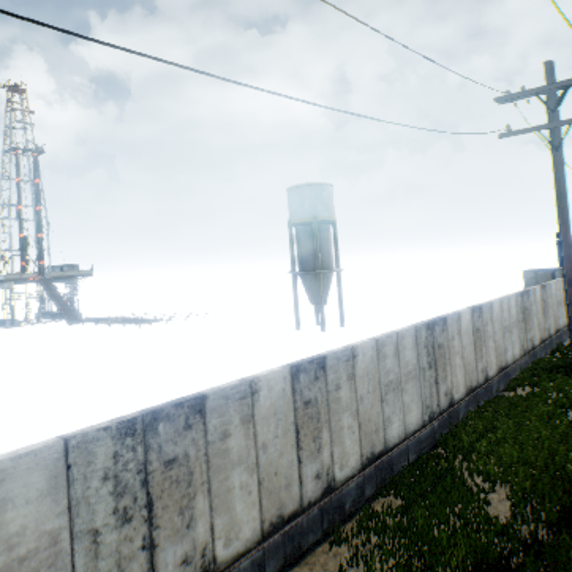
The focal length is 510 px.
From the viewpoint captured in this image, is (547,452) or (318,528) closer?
(318,528)

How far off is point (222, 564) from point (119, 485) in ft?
8.94

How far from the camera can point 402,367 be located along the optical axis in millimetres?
14545

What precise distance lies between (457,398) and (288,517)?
9337 mm

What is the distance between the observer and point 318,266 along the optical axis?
43.6 m

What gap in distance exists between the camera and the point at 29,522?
246 inches

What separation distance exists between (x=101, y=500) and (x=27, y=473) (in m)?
1.22

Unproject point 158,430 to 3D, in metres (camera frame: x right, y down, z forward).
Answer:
(-1.98, 2.19, 7.84)

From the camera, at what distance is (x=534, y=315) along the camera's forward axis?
26724 mm

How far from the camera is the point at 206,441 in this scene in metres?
8.62

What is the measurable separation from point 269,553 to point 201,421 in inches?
123

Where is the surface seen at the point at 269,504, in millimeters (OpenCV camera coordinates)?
(-361, 4066, 9862)

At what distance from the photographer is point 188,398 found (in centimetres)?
834

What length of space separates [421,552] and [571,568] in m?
2.47

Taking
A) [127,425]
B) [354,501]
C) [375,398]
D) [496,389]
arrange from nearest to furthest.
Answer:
1. [127,425]
2. [354,501]
3. [375,398]
4. [496,389]

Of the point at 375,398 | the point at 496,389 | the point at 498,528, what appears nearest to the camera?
the point at 498,528

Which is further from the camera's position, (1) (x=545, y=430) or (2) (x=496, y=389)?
(2) (x=496, y=389)

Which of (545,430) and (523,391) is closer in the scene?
(545,430)

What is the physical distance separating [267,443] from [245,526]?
1.45 m

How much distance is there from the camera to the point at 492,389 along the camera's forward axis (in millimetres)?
20539

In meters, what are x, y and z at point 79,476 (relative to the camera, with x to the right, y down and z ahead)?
(-2.77, 2.52, 6.79)

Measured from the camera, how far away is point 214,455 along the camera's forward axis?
8.76 m

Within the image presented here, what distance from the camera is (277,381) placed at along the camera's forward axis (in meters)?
10.2
